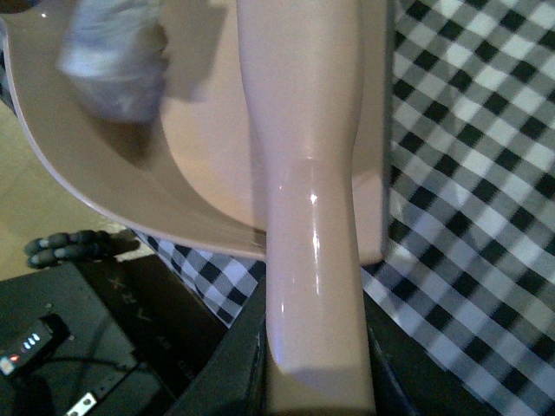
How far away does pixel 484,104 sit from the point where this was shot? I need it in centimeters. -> About 17.9 centimeters.
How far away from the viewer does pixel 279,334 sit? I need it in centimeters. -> About 7.5 centimeters.
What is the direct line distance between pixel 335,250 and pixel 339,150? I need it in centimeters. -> About 2.7 centimeters.
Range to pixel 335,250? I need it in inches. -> About 3.1 inches.
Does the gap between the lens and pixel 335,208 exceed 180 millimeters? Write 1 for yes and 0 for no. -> 0
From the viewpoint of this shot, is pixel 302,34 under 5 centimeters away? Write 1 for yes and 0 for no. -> 0
